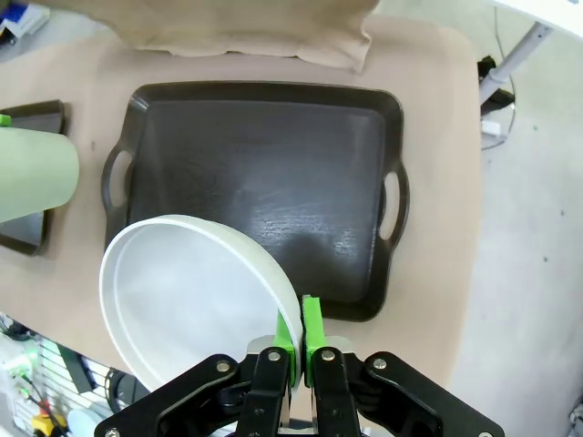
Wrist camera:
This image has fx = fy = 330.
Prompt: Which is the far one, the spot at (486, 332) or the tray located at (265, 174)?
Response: The spot at (486, 332) is farther.

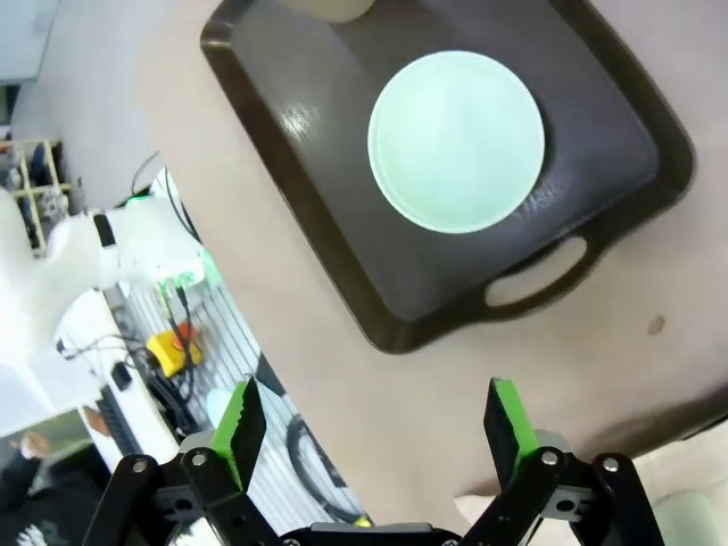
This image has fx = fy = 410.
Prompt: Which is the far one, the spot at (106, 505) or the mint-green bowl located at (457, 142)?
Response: The mint-green bowl located at (457, 142) is farther.

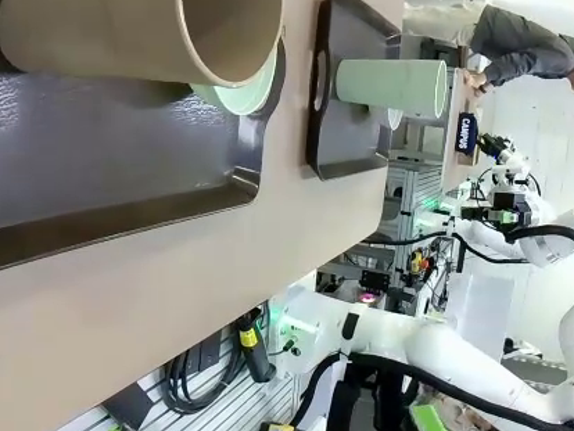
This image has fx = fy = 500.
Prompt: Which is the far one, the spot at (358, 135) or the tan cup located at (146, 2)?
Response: The spot at (358, 135) is farther.

